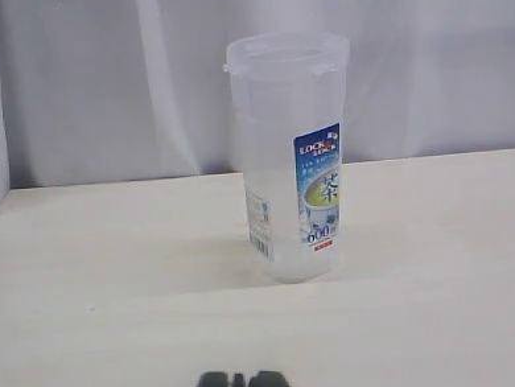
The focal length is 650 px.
- the tall plastic container real width: 69 mm
- object length the tall plastic container: 181 mm
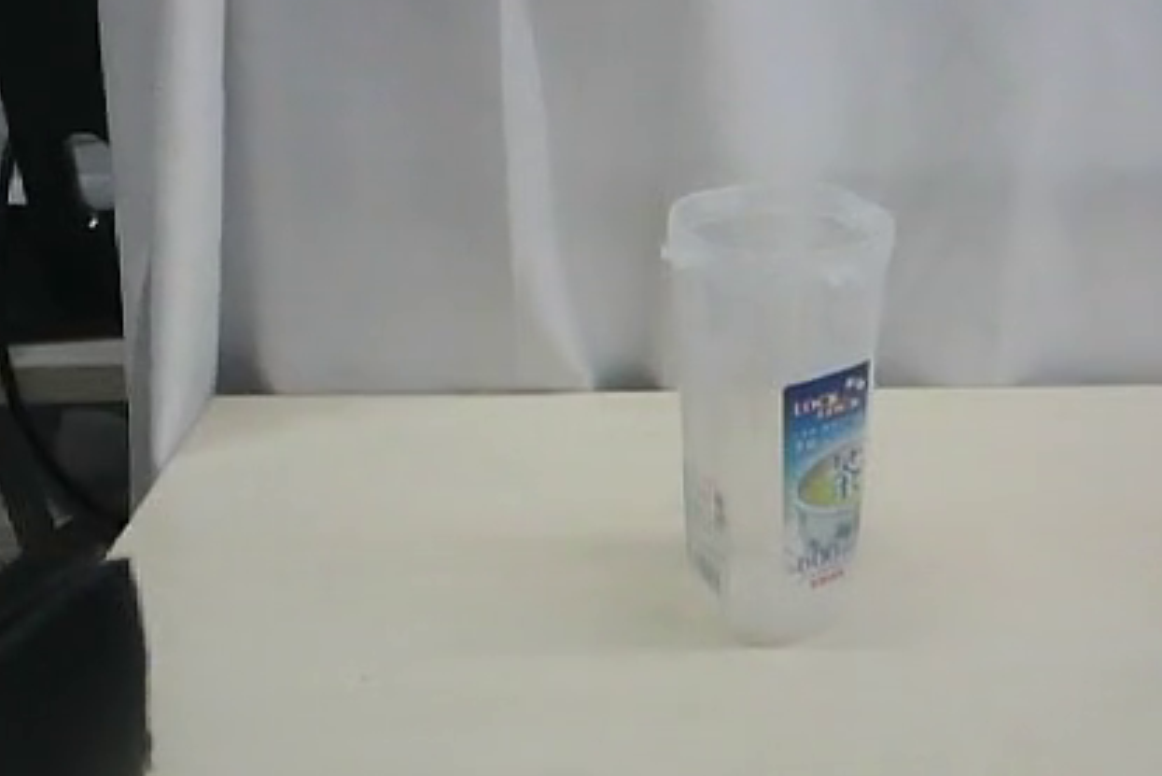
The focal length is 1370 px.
- the translucent plastic container real width: 69 mm
- object length the translucent plastic container: 177 mm
